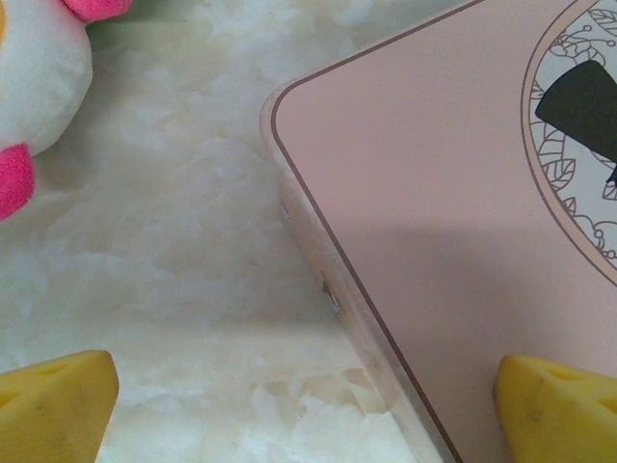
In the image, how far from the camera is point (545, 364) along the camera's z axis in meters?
0.084

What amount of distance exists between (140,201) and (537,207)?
6.81 inches

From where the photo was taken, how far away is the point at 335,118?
11.3 centimetres

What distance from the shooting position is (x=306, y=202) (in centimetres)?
10.7

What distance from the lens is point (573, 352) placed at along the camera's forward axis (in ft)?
0.318

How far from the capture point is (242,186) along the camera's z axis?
196mm

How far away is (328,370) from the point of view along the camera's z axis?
17.5cm

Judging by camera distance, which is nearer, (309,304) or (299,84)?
(299,84)

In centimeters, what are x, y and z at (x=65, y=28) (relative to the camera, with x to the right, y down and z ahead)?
(-10.0, -8.7, 15.9)

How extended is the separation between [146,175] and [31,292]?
79 millimetres

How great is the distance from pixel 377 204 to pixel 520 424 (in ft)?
0.205

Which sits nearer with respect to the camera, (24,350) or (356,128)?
(356,128)

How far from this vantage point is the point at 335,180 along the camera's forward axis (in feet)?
0.353

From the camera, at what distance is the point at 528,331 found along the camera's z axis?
0.322 feet

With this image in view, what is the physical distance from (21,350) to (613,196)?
0.787 ft

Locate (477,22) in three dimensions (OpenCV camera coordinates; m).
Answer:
(0.057, -0.069, 0.121)

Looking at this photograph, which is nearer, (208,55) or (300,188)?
(300,188)
